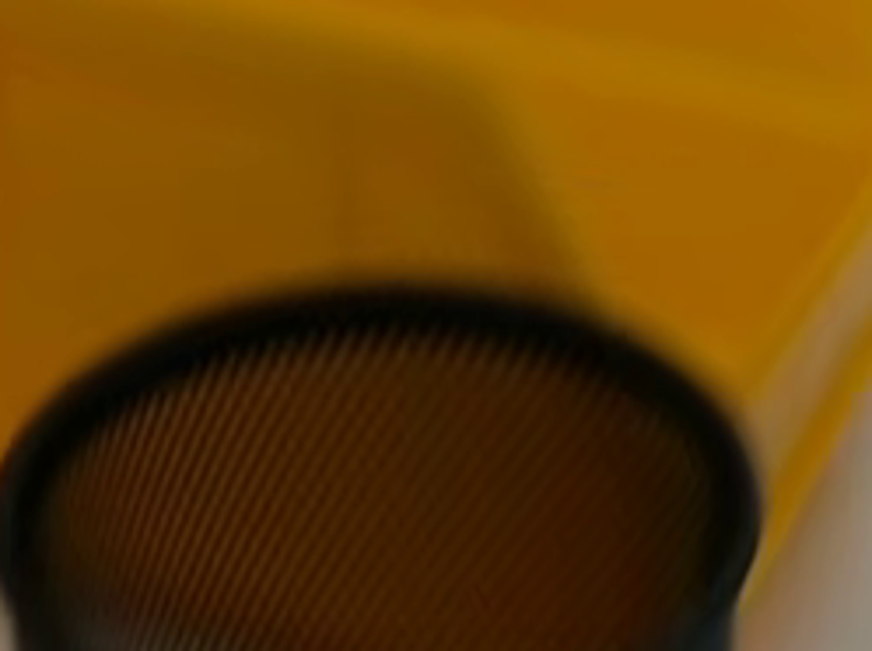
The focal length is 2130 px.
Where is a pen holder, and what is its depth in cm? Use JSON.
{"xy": [365, 568], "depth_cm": 28.0}
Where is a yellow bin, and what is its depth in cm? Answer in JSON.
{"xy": [40, 15], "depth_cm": 31.5}
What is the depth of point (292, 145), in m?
0.308
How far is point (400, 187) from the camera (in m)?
0.303
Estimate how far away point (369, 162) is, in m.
0.303
